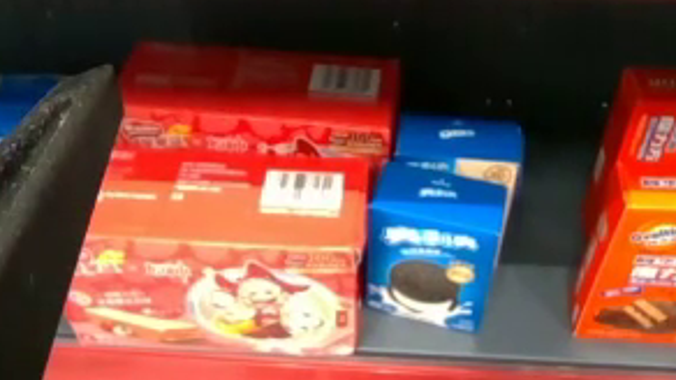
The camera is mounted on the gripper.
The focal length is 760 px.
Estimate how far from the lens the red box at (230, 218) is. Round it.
21 in
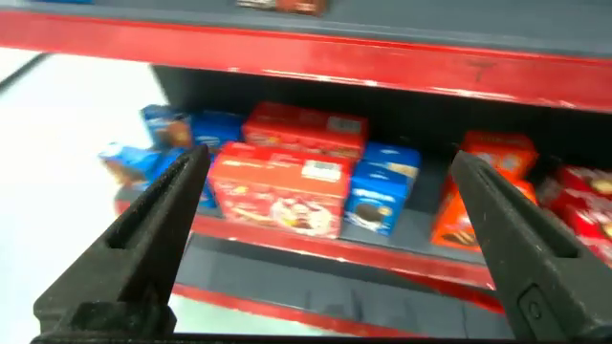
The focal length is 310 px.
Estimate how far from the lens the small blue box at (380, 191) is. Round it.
21 in
